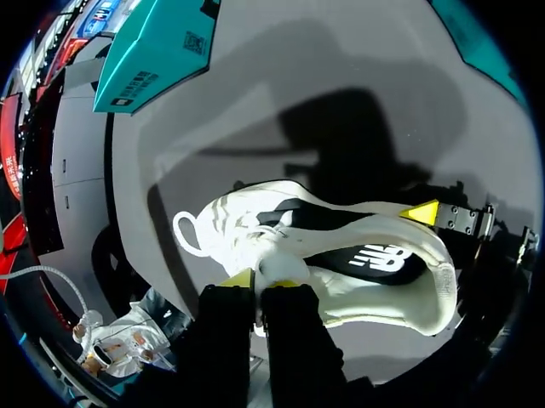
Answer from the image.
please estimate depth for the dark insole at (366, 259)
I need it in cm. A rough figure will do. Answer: Its depth is about 14 cm.
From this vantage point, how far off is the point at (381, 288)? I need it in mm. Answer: It's 132 mm away.
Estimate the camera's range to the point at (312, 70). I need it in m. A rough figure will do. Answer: I'd say 0.16 m.
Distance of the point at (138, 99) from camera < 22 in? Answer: Yep.
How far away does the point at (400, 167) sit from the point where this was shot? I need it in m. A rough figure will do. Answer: I'd say 0.15 m.
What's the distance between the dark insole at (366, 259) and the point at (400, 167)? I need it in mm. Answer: It's about 101 mm.
